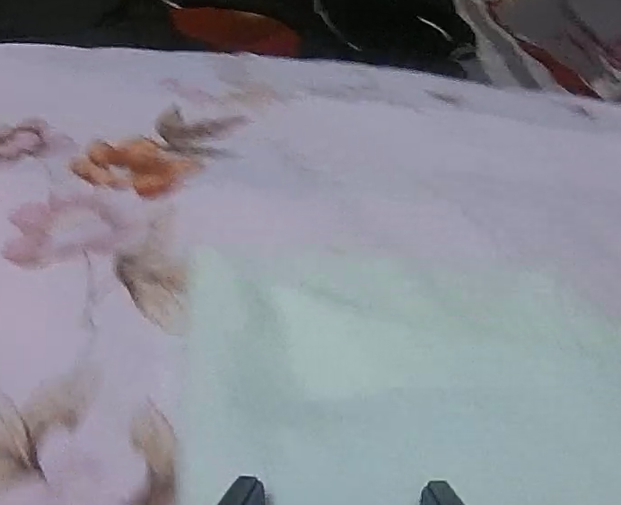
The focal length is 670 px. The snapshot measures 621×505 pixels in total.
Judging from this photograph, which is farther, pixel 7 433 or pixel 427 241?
pixel 427 241

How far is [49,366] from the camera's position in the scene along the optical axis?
206mm

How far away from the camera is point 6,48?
41.4 cm

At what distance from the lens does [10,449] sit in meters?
0.18

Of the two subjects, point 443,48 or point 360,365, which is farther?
point 443,48

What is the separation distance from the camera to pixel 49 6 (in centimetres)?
93.9

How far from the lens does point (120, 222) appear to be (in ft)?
0.86

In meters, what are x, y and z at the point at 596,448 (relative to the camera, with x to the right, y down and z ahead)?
(0.094, 0.063, 0.198)

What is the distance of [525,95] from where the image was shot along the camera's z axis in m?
0.45

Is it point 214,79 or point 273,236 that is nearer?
point 273,236

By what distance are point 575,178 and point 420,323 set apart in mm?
164

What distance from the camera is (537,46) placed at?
142.1 centimetres

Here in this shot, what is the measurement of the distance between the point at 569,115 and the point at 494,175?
139mm

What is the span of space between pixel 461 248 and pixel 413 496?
0.13 metres

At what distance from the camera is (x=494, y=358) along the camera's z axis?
22.8 centimetres

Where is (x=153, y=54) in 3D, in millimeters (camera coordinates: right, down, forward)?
(-103, -132, 420)

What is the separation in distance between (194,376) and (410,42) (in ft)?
3.37

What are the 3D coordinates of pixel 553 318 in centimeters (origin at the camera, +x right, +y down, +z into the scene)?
(9.5, 2.4, 24.8)

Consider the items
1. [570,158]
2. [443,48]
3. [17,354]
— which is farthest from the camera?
[443,48]

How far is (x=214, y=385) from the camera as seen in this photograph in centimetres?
20.5

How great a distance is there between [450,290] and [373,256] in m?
0.03

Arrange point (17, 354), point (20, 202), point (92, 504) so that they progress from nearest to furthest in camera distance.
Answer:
1. point (92, 504)
2. point (17, 354)
3. point (20, 202)

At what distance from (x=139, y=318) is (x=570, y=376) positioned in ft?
0.50
